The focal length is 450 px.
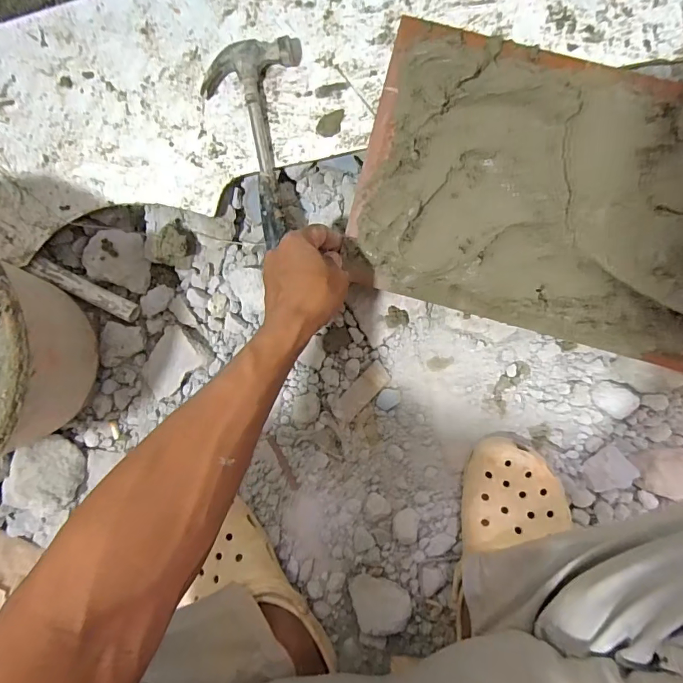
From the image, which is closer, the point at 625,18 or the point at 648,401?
the point at 625,18

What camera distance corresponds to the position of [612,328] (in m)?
0.436

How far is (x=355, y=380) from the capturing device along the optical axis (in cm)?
52.9

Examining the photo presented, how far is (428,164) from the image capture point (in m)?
0.430

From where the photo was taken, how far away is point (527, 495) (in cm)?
46.3

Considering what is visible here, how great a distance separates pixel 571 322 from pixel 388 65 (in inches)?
12.10

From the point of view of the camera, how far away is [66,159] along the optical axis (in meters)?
0.491

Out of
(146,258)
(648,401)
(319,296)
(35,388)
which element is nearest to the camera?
(319,296)

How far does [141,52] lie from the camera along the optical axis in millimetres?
466

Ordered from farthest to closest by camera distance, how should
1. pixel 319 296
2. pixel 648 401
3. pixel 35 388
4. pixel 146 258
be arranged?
1. pixel 146 258
2. pixel 648 401
3. pixel 35 388
4. pixel 319 296

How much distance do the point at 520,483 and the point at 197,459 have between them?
0.342m

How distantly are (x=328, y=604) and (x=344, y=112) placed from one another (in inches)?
21.35

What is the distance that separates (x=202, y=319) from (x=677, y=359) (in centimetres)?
51.2

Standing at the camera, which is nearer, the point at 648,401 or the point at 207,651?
the point at 207,651

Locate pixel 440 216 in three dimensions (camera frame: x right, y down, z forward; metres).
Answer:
(0.097, -0.122, 0.438)

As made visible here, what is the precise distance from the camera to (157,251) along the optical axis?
1.612 feet

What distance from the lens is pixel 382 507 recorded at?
524mm

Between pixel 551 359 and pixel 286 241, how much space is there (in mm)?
309

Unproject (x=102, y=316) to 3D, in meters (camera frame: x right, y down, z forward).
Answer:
(-0.298, -0.031, 0.558)

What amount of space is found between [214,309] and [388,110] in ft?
0.932

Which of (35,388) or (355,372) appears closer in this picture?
(35,388)

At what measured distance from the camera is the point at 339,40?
441 millimetres

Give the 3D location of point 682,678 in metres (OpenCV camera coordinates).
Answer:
(0.123, 0.122, 0.162)
